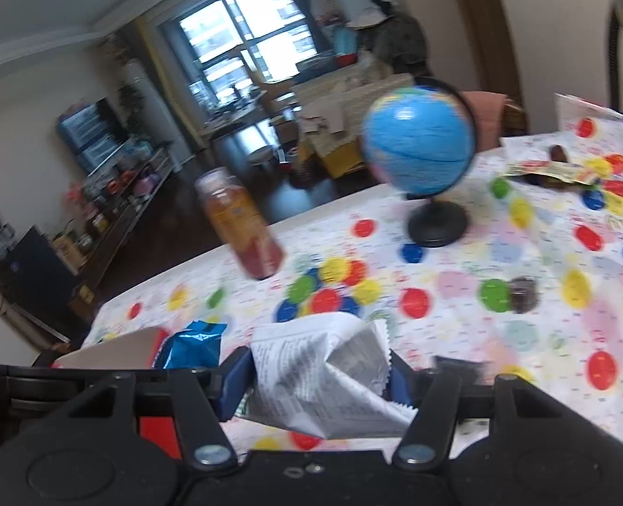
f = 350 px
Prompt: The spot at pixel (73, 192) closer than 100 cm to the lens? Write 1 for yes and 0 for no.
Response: 0

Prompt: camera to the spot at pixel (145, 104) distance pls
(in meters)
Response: 4.013 m

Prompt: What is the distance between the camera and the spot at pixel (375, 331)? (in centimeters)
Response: 11.1 cm

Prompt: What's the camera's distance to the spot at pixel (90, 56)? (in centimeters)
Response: 333.7 cm

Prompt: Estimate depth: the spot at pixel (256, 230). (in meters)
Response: 0.519 m

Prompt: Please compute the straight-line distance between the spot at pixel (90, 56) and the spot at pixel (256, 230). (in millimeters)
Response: 4768 mm

